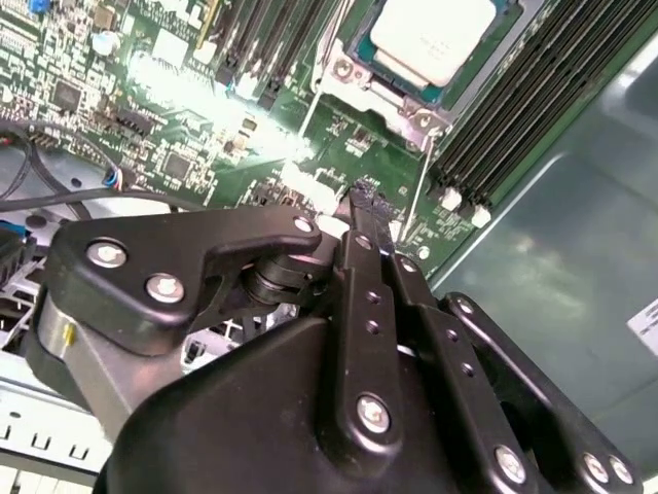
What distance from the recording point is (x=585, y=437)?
0.282ft

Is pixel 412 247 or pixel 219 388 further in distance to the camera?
pixel 412 247

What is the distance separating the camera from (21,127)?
0.195 meters

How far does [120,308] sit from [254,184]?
16.2 centimetres

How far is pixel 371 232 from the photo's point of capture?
0.139m

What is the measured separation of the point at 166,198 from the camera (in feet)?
0.709

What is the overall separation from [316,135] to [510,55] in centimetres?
9.8

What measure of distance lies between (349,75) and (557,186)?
0.115 m

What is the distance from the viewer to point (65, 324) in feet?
0.230

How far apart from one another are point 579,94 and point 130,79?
0.214 m

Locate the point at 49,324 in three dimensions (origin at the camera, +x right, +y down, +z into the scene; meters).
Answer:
(-0.050, 0.014, 0.072)

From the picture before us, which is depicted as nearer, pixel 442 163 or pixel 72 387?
pixel 72 387

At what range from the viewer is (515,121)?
20.2 centimetres

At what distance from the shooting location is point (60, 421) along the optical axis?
199mm

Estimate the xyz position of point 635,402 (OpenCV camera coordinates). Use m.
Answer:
(0.098, 0.050, 0.128)

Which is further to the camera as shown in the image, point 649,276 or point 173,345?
point 649,276

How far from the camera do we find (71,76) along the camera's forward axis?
0.189 metres

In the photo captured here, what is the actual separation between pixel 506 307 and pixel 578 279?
0.037 meters

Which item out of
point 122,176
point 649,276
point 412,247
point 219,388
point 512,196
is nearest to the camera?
point 219,388

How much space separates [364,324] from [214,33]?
14.2 centimetres

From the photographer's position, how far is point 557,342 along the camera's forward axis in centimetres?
16.2

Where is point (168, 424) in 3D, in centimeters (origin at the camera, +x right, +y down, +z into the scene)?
(-2.1, 2.4, 5.3)

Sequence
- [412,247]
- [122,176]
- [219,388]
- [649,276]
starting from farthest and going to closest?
[412,247] → [122,176] → [649,276] → [219,388]
